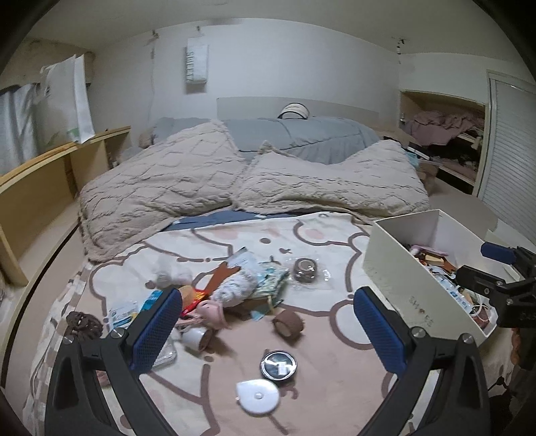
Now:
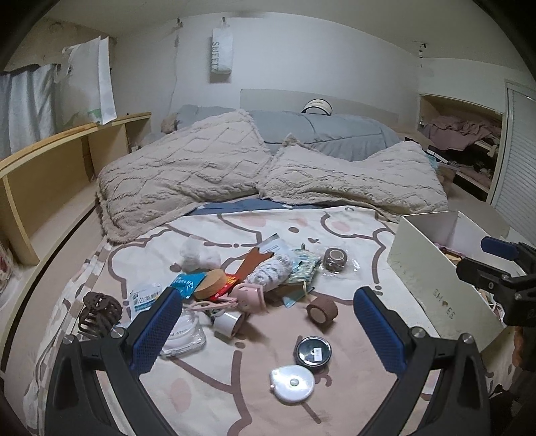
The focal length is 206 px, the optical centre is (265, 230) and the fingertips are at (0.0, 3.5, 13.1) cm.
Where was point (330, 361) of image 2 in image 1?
[296, 374]
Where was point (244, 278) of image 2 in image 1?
[211, 294]
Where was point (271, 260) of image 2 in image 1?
[235, 275]
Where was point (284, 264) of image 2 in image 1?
[247, 279]
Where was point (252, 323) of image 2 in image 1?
[221, 337]
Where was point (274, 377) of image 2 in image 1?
[240, 391]
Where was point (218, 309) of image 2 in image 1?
[186, 325]
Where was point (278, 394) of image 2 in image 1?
[244, 406]
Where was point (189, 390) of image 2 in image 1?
[162, 402]
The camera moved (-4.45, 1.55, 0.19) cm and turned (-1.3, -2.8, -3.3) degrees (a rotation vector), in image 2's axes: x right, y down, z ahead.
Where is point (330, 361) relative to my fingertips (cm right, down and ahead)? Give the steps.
In image 1: (296, 374)
Lens distortion: too large to triangulate
Depth: about 22.8 cm
Right of the camera: about 8.8 cm
Down from the camera: about 17.7 cm
Offset = (right, down, depth) - fingertips = (8.8, 17.7, 22.8) - (0.0, 3.5, 13.1) = (8.8, 14.2, 9.7) cm
Is that point where the fingertips would close? no
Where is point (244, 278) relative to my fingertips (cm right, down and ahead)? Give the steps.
In image 1: (211, 294)
Lens distortion: too large to triangulate
Depth: about 31.8 cm
Right of the camera: about -3.3 cm
Down from the camera: about 7.7 cm
Offset = (right, down, depth) - fingertips = (-3.3, 7.7, 31.8) - (0.0, 3.5, 13.1) = (-3.3, 4.2, 18.7) cm
Is that point where the fingertips would close? no
